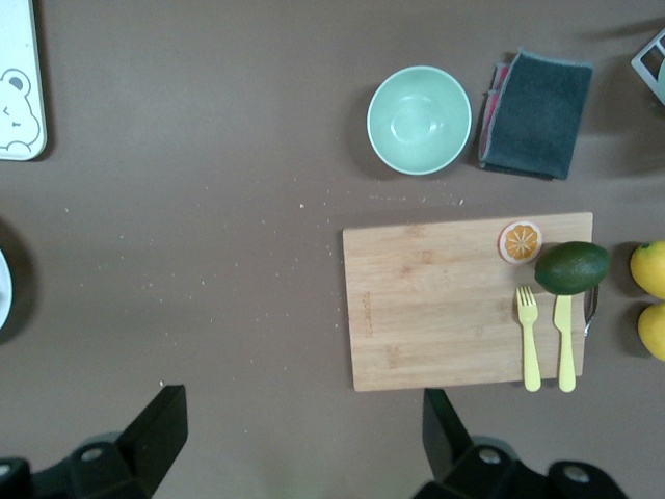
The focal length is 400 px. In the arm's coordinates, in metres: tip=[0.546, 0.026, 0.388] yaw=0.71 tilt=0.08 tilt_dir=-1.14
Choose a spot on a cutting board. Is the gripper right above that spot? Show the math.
Cutting board: at (432, 309)
Spot straight below the gripper: (330, 239)
Offset right in the picture ≈ 0.138 m
Offset up in the picture ≈ -0.097 m
Picture right, in the arm's axes = (cos(yaw), sin(yaw)) = (cos(0.71), sin(0.71)) = (0.758, 0.652)
Picture up, in the arm's axes = (-sin(yaw), cos(yaw)) = (-0.652, 0.758)
Move = offset right × picture right + offset up × picture up = 0.138 × (0.758, 0.652) + (-0.097) × (-0.652, 0.758) = (0.168, 0.016) m
New position = tip + move = (0.546, 0.026) + (0.168, 0.016) = (0.714, 0.042) m
Distance to move = √(0.168² + 0.016²) = 0.169 m
Lined up (within 0.02 m)? 0.169 ≥ 0.02, so no
